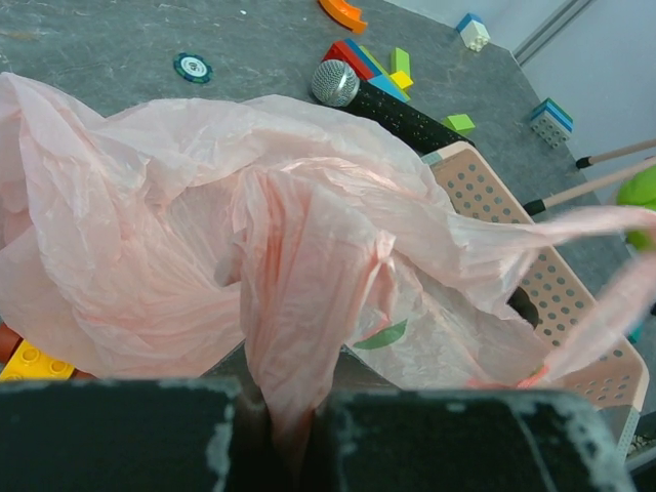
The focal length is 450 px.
Relative to the camera, the spot at (502, 42) sits at a depth of 93.4 cm.
In camera coordinates, the spot at (158, 330) has a depth of 18.7 cm.
The spot at (472, 155) has a depth from the camera of 48.2 cm.
